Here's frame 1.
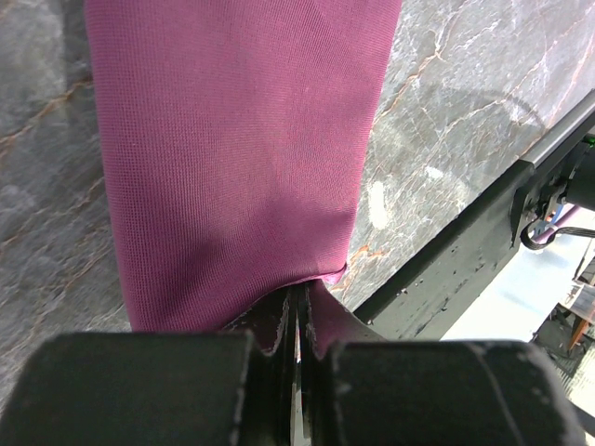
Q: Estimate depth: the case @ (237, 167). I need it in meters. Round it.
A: 0.10 m.
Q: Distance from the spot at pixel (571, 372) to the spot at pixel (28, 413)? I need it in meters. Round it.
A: 4.32 m.
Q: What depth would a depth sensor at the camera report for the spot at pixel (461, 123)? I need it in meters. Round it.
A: 0.20 m.
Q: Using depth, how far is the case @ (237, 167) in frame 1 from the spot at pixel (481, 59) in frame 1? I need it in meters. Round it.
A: 0.15 m.
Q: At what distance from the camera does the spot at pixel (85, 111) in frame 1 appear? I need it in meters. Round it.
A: 0.08 m.
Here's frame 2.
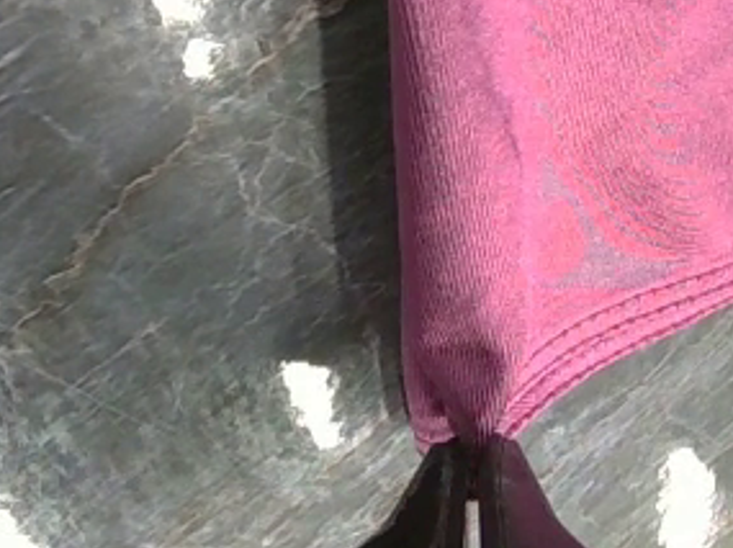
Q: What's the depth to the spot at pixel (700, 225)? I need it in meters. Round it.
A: 0.17 m.
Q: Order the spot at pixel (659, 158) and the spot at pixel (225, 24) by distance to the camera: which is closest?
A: The spot at pixel (225, 24).
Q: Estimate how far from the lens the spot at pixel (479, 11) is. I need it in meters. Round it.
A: 0.12 m.
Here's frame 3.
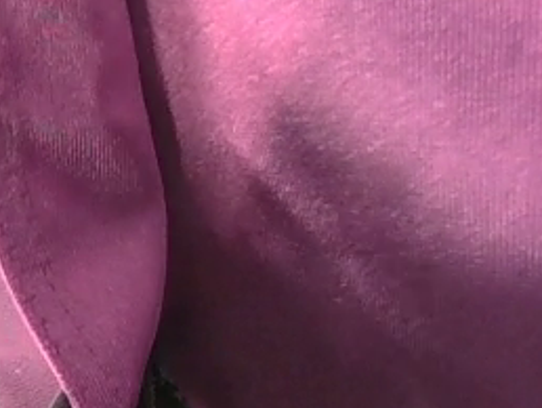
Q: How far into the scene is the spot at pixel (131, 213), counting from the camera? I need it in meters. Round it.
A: 0.13 m.
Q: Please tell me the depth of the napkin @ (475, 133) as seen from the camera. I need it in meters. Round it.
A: 0.10 m.
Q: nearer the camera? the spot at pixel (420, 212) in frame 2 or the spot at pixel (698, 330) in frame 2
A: The spot at pixel (420, 212) in frame 2.
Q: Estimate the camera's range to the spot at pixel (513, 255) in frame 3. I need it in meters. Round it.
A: 0.10 m.
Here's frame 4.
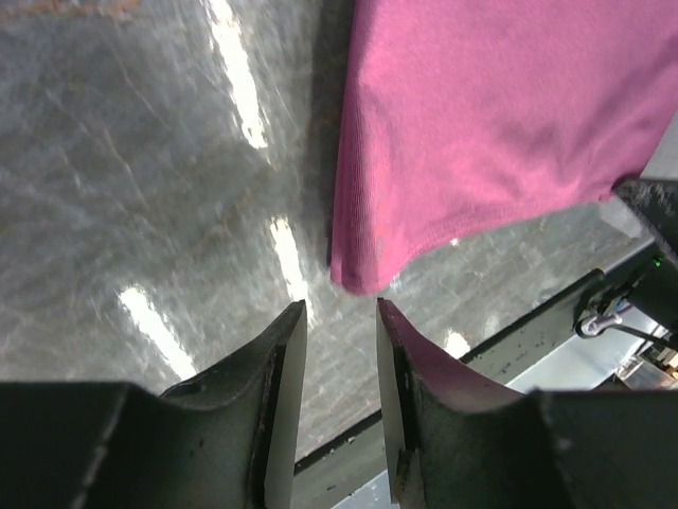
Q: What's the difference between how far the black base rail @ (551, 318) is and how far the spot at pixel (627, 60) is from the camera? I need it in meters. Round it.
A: 0.20 m.
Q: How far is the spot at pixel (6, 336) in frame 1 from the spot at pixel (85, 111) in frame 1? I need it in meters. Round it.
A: 0.06 m.
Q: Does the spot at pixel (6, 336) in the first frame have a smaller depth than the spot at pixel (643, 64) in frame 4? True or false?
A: True.
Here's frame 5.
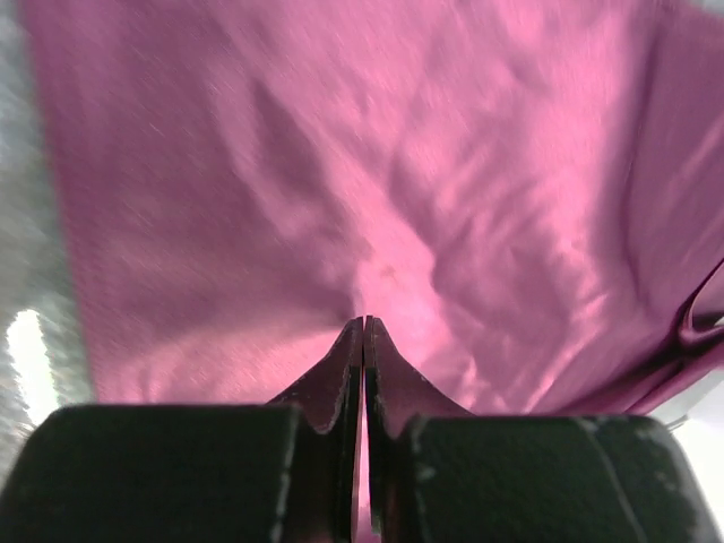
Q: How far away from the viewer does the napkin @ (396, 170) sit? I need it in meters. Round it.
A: 0.13 m.
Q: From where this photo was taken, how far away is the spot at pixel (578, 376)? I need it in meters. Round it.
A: 0.29 m.
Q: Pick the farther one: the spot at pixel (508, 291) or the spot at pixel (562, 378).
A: The spot at pixel (562, 378).
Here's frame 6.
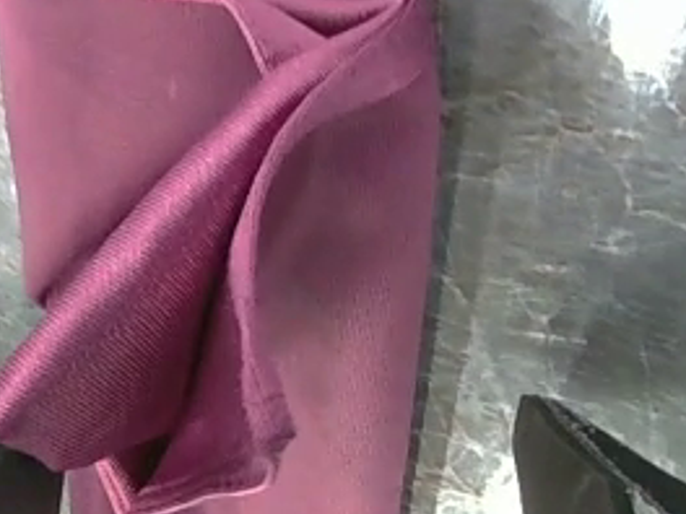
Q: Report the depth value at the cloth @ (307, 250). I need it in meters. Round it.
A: 0.14 m.
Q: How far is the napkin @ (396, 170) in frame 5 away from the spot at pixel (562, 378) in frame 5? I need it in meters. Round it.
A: 0.22 m.
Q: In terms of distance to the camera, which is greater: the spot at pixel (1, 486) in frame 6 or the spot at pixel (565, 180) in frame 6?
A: The spot at pixel (565, 180) in frame 6.
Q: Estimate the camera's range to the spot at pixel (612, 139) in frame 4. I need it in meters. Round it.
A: 0.25 m.
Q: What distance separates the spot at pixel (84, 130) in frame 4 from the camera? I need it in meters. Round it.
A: 0.10 m.
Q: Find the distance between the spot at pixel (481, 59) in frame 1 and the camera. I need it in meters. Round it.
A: 0.18 m.
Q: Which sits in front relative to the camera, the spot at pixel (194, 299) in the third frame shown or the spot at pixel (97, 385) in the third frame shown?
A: The spot at pixel (97, 385) in the third frame shown.
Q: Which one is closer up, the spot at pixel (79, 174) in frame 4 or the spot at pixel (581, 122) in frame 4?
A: The spot at pixel (79, 174) in frame 4.
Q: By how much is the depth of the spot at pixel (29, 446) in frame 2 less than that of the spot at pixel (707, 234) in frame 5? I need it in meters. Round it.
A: 0.12 m.
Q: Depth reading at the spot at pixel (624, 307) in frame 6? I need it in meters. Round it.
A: 0.15 m.
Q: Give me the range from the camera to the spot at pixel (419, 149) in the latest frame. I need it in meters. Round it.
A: 0.14 m.
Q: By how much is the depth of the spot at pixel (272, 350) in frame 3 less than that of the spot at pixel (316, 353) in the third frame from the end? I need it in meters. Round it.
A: 0.09 m.
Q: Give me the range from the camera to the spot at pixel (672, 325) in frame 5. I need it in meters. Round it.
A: 0.32 m.
